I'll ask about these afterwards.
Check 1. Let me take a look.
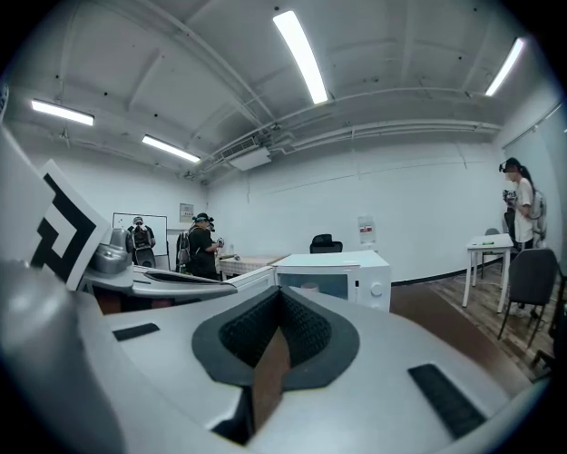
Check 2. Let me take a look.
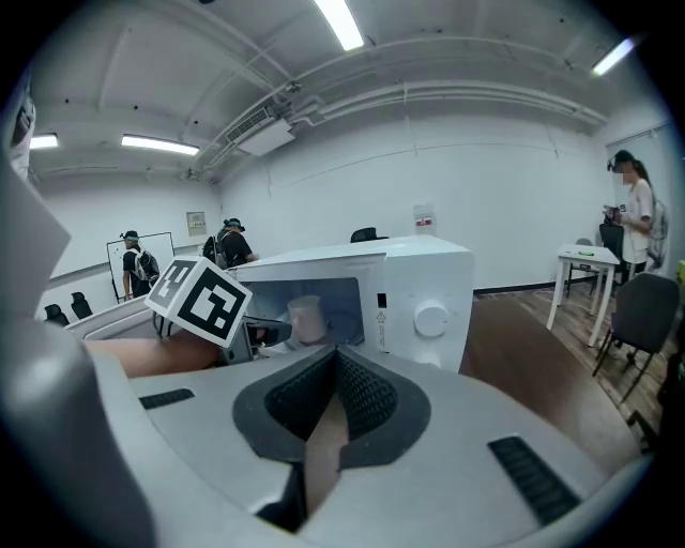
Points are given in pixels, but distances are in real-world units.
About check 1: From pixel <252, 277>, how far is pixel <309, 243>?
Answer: around 2.36 meters
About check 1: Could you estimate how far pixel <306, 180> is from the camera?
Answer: around 2.80 meters
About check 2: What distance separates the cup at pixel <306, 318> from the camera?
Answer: around 0.34 meters
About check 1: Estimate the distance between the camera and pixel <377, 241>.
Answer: around 2.16 meters
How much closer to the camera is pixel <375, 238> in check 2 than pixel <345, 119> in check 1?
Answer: 0.67 meters
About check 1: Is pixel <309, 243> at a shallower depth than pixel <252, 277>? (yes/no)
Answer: no
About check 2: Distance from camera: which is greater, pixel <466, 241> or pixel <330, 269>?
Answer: pixel <466, 241>
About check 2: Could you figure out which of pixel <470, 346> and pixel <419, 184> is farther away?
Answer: pixel <419, 184>
